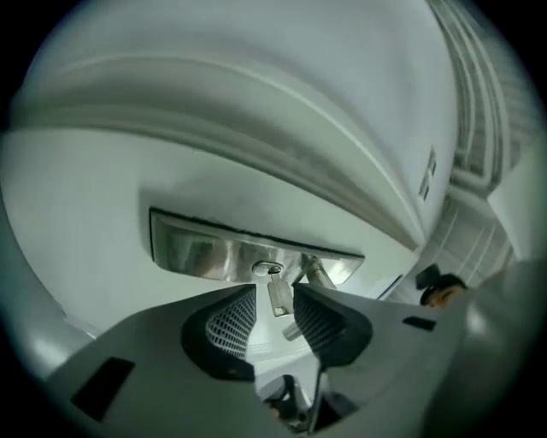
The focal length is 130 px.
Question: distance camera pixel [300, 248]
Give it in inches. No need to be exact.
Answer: Close to 6 in.

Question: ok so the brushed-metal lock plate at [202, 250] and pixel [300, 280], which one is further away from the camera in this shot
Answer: Pixel [300, 280] is the more distant one.

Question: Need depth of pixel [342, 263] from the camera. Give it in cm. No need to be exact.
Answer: Depth: 19 cm.

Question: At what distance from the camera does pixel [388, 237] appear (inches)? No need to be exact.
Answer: The camera is 9 in from pixel [388, 237].

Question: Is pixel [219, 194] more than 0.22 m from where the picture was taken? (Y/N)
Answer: N

